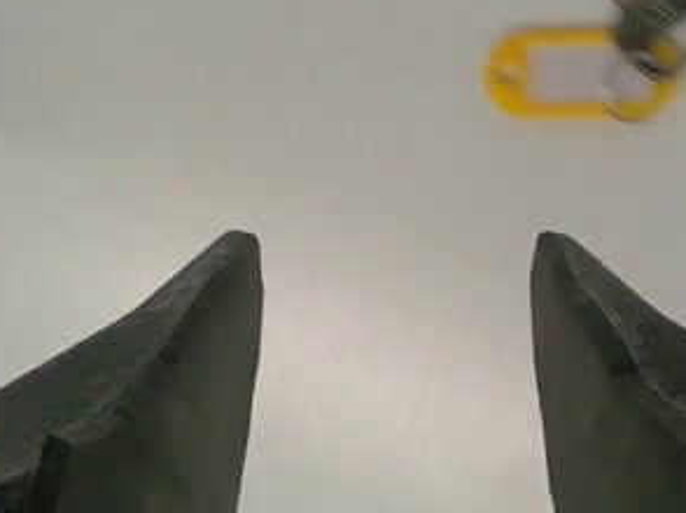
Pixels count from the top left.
Measured horizontally, which side edge of the photo is a shorter distance from the yellow-orange tag @ <558, 71>: left or right? Answer: right
After the wrist spins the camera 360 degrees about its viewing axis, where does the yellow-orange tag @ <558, 71> appear, right or left? Answer: right
